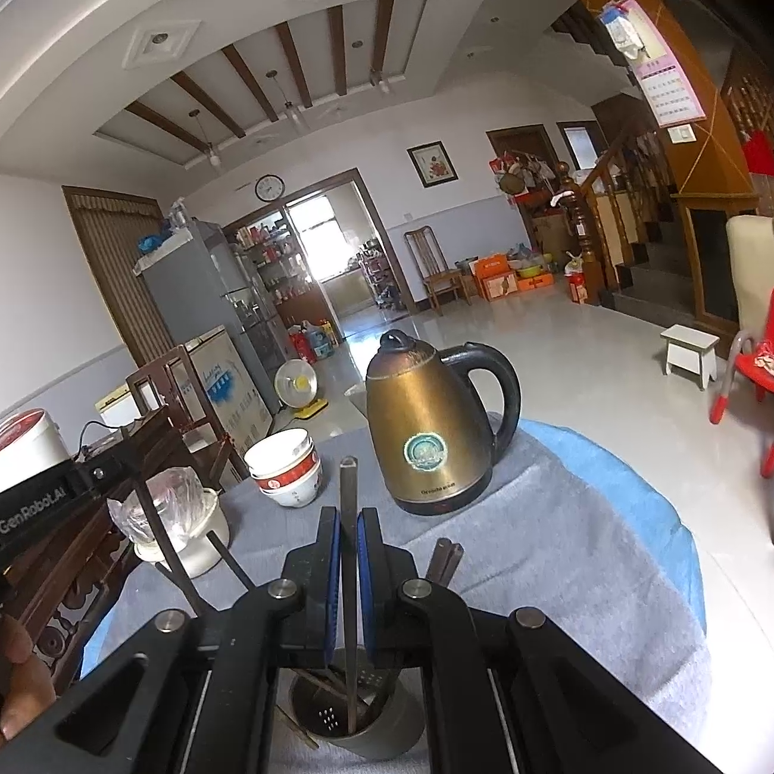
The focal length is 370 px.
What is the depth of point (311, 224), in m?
4.215
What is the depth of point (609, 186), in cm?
186.6
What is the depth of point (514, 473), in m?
0.464
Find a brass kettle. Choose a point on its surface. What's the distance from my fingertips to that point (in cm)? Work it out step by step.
Where the fingertips would meet: pixel (347, 520), depth ≈ 12.9 cm
Brass kettle: pixel (439, 450), depth ≈ 42.6 cm
Forward = object depth - fingertip depth = 42.6 - 12.9 = 29.7 cm
Right of the fingertips ≈ 11.1 cm
Down from the fingertips ≈ 0.0 cm
Straight-line distance = √(forward² + right² + down²) = √(29.7² + 11.1² + 0.0²) = 31.7 cm
